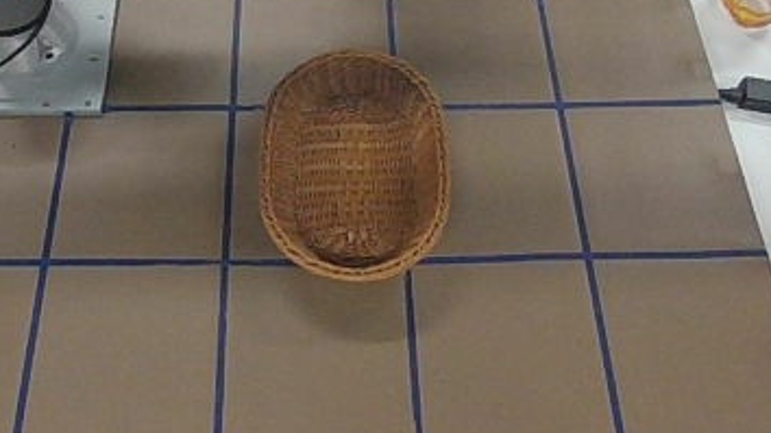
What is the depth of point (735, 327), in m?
1.01
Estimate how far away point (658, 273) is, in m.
1.05
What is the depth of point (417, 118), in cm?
112.4
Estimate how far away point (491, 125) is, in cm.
115.9
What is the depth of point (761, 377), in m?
0.98
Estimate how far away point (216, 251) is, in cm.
106.6
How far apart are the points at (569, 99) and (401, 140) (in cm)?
26.6
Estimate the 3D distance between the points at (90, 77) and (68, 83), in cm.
3.3
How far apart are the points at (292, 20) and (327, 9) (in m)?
0.06
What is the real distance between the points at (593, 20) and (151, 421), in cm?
87.0
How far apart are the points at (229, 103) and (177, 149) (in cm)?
10.3
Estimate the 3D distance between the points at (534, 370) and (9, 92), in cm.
82.4
